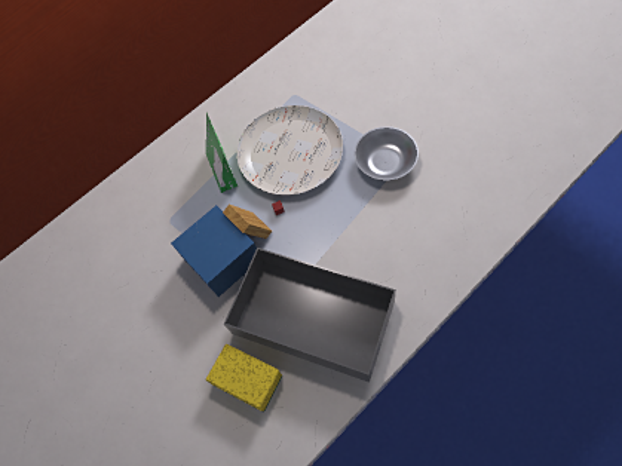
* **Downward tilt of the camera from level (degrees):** 64°
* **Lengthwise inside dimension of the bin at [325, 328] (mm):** 234 millimeters
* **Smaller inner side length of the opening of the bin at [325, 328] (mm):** 134 millimeters
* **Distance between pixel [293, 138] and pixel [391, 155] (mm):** 195 millimeters
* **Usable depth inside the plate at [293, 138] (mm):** 17 millimeters
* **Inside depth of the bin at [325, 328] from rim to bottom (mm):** 57 millimeters
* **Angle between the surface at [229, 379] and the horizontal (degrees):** 0°
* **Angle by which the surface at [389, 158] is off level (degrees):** 0°
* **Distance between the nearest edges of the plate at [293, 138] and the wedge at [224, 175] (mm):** 16 millimeters
